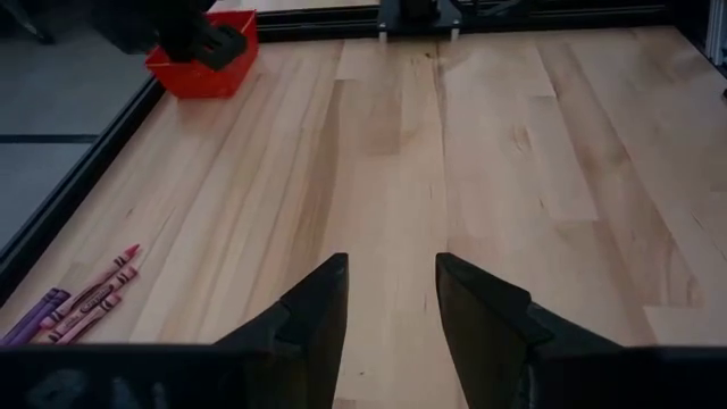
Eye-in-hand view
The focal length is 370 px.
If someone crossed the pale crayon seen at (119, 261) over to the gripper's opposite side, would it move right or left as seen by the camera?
Right
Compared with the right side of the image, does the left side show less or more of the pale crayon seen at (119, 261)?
More
